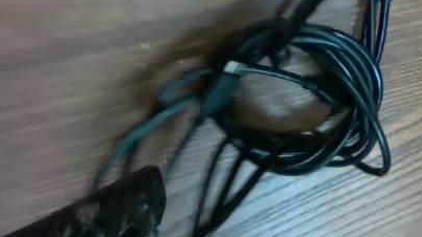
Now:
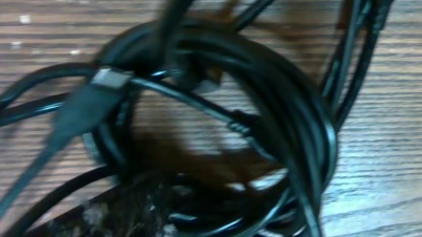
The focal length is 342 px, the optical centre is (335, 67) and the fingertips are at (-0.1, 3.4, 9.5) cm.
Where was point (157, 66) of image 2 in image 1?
[250, 57]
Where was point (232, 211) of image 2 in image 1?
[316, 146]
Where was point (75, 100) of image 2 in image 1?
[217, 86]
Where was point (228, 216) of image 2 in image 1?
[314, 149]
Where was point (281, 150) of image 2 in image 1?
[352, 94]
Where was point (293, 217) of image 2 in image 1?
[358, 138]
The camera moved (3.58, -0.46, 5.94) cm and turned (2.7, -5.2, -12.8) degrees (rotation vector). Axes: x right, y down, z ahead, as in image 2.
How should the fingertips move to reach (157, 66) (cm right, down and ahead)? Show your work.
In image 1: (250, 57)
Lens distortion: small
Without the rotation = (250, 57) rotated by (-2.7, 5.2, 12.8) degrees = (285, 58)
Disparity in x = 285 - 157 = 128 px
Pixels from centre = 285 - 335 = -50 px
Depth = (focal length · move right - pixels from centre · move ahead) / disparity = (342 · 3.58 - (-50) · 5.94) / 128 = (1224.36 - (-297)) / 128 = 1521.36 / 128 = 11.9 cm
Right of the camera = (x - centre x) · depth / focal length = (157 - 335) · 11.9 / 342 = -6.2 cm
Down from the camera = (y - centre y) · depth / focal length = (66 - 67) · 11.9 / 342 = 0.0 cm
Offset = (right, down, depth) - fingertips = (-6.2, 0.0, 11.9) - (-0.1, 3.4, 9.5) = (-6.1, -3.4, 2.4) cm
Would the fingertips close on that exact spot? no
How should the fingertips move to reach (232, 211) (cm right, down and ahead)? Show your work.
In image 1: (316, 146)
Lens distortion: small
Without the rotation = (316, 146) rotated by (-2.7, 5.2, 12.8) degrees = (328, 160)
Disparity in x = 328 - 232 = 96 px
Pixels from centre = 328 - 335 = -7 px
Depth = (focal length · move right - pixels from centre · move ahead) / disparity = (342 · 3.58 - (-7) · 5.94) / 96 = (1224.36 - (-41.58)) / 96 = 1265.94 / 96 = 13.2 cm
Right of the camera = (x - centre x) · depth / focal length = (232 - 335) · 13.2 / 342 = -4.0 cm
Down from the camera = (y - centre y) · depth / focal length = (211 - 67) · 13.2 / 342 = 5.6 cm
Offset = (right, down, depth) - fingertips = (-4.0, 5.6, 13.2) - (-0.1, 3.4, 9.5) = (-3.9, 2.2, 3.7) cm
Would the fingertips close on that exact spot? no
